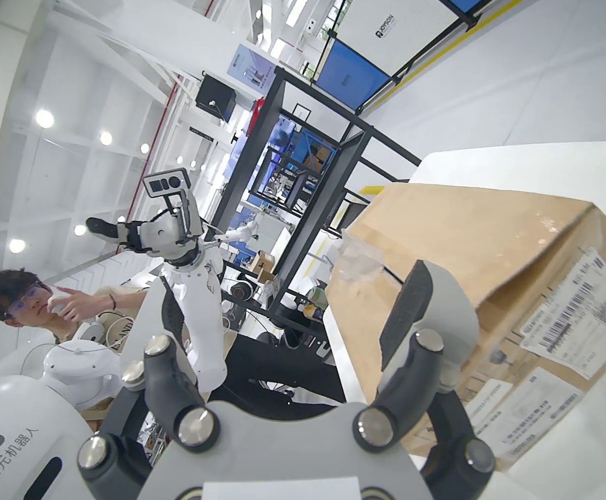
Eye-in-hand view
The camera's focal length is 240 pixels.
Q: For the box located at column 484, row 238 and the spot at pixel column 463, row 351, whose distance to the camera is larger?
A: The box located at column 484, row 238 is the more distant one.
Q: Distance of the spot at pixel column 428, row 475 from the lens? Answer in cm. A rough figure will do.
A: Around 6 cm.
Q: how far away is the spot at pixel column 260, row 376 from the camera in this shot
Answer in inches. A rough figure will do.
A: Depth: 36 in.
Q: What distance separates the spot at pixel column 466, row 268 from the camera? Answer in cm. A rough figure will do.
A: 19 cm.
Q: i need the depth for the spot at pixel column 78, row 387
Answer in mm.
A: 432 mm.
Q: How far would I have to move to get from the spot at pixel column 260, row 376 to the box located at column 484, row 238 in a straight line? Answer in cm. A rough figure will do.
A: approx 93 cm
